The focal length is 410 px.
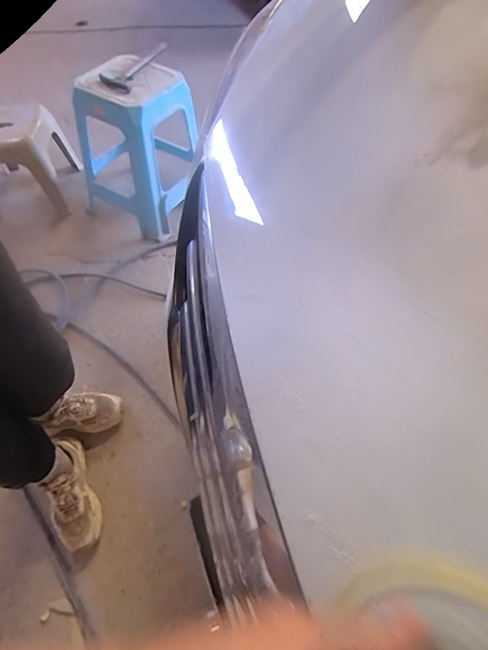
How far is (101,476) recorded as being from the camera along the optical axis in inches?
43.59

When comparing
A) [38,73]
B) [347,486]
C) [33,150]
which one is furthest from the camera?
[38,73]

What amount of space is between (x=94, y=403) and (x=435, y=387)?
1058 millimetres

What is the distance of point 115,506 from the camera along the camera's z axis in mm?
1061

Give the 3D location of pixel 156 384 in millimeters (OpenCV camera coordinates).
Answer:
(-260, 177, 1210)

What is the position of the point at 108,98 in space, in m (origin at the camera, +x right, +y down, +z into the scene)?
(-0.411, -0.689, 1.234)

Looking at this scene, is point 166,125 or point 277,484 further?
point 166,125

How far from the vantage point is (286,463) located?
25.3 centimetres

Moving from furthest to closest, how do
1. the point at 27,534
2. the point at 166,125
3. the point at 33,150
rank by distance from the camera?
the point at 166,125 → the point at 33,150 → the point at 27,534

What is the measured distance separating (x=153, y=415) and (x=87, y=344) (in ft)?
1.101

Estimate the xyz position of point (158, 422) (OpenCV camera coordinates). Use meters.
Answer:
(-0.241, 0.276, 1.152)

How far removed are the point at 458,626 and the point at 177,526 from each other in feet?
3.157

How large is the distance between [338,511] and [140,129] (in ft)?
4.227

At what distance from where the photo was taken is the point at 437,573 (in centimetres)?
19.2

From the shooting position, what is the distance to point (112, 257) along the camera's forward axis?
59.94 inches

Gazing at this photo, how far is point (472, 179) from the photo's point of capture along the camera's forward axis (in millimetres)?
272

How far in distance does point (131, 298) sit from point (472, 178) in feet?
4.174

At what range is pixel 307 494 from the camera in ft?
0.785

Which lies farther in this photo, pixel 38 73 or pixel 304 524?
pixel 38 73

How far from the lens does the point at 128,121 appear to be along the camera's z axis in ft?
4.030

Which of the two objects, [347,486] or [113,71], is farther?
[113,71]

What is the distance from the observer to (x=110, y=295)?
4.693ft

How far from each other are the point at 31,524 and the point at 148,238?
0.995 m
